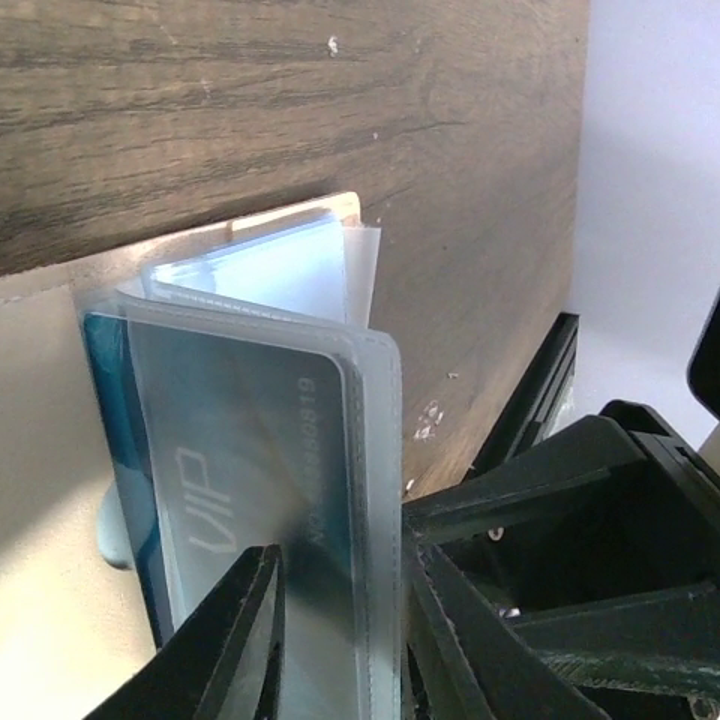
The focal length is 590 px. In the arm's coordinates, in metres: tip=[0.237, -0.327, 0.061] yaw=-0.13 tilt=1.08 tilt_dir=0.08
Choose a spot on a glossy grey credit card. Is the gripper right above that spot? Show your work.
Glossy grey credit card: pixel (245, 416)
Where the gripper would land: (342, 579)
Gap right in the image ≈ -0.004 m
Gap up in the image ≈ 0.027 m
Image right, in the arm's axes = (cos(yaw), sin(yaw)) = (cos(-0.13), sin(-0.13)) = (0.992, -0.130)
Image up, in the arm's axes = (-sin(yaw), cos(yaw)) = (0.130, 0.992)
Move = gap right * image right + gap up * image up = -0.004 * (0.992, -0.130) + 0.027 * (0.130, 0.992) = (0.000, 0.027) m
Target = tip + move = (0.237, -0.327) + (0.000, 0.027) = (0.237, -0.300) m
Distance to move = sqrt(0.000^2 + 0.027^2) = 0.027 m
Lined up (within 0.02 m)? 0.027 >= 0.02, so no
